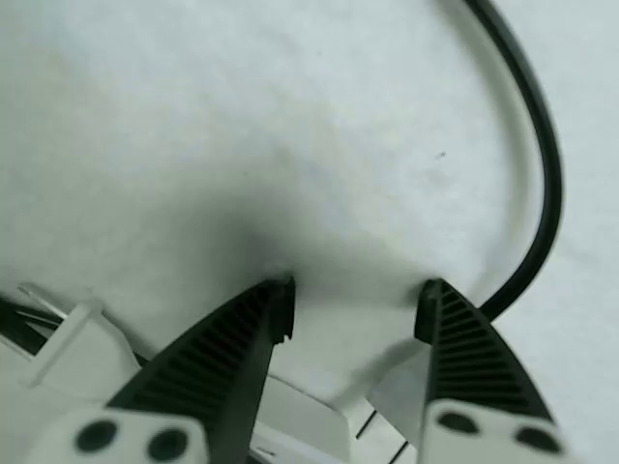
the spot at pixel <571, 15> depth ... 8.0 centimeters
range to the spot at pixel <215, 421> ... 8.0 centimeters
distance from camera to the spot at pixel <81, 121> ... 9.5 centimeters
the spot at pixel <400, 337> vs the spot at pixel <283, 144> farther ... the spot at pixel <400, 337>
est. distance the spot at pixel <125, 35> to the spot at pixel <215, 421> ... 7.5 centimeters
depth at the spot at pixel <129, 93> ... 9.1 centimeters
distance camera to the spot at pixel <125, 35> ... 8.5 centimeters
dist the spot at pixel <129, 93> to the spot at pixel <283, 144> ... 3.4 centimeters
